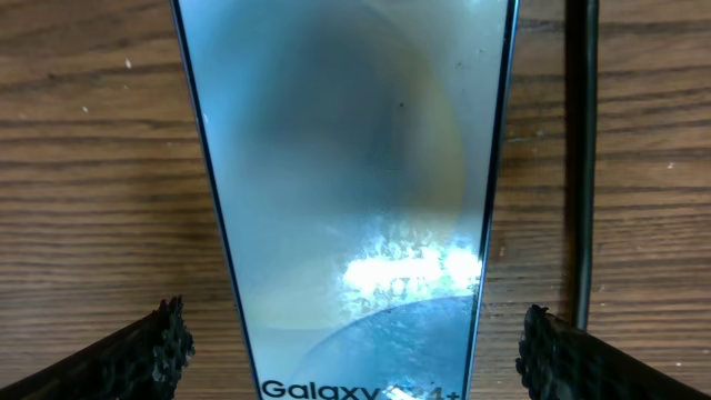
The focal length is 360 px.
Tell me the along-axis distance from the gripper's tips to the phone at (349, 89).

Roughly 1.7 cm.

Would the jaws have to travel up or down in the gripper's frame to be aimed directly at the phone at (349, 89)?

Up.

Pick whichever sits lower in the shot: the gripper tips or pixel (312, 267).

The gripper tips.

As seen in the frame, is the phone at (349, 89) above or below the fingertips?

Above.

